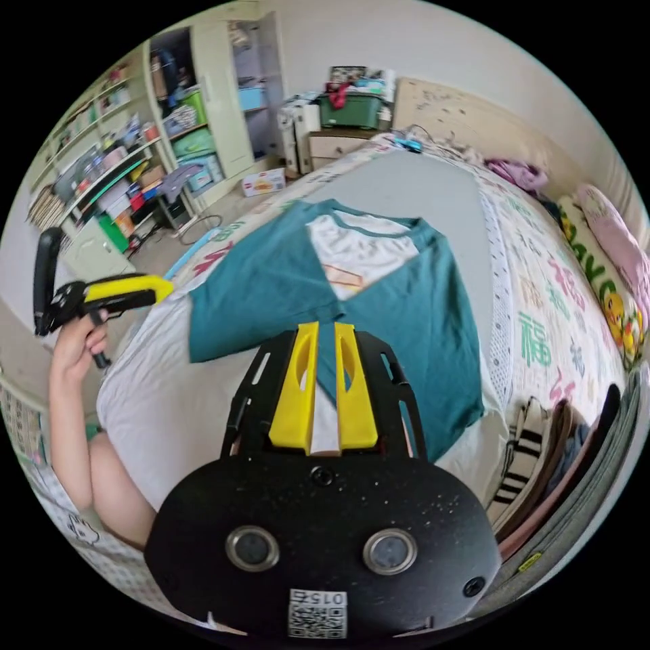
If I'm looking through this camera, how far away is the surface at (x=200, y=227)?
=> 133.7 cm.
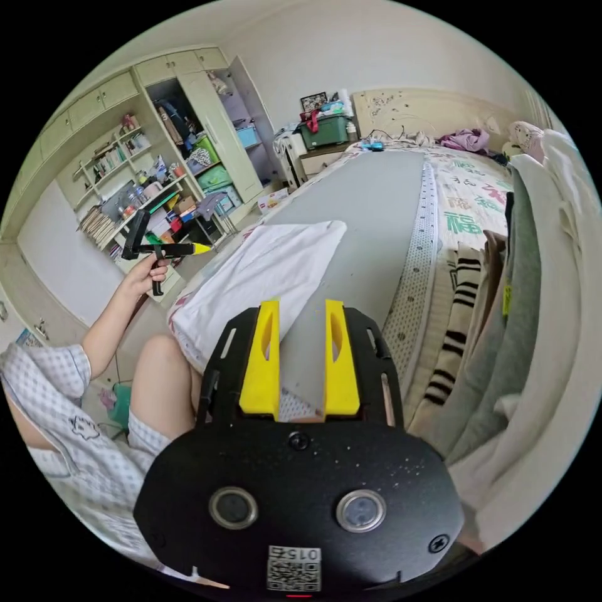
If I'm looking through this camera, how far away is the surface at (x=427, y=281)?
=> 23.8 cm.
